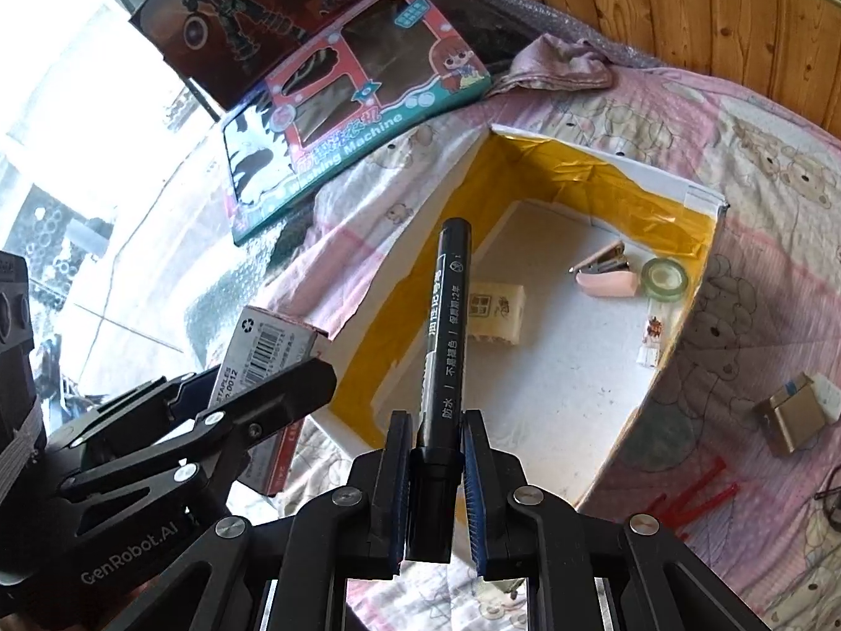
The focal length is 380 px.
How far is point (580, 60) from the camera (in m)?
0.436
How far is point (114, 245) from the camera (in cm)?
356.0
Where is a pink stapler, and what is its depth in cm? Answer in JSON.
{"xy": [607, 279], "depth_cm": 32.7}
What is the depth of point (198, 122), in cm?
403.1
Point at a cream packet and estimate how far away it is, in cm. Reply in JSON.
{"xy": [499, 313], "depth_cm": 35.9}
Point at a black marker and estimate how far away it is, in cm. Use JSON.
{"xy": [446, 341], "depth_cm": 12.8}
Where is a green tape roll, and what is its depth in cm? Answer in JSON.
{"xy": [664, 277], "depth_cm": 31.0}
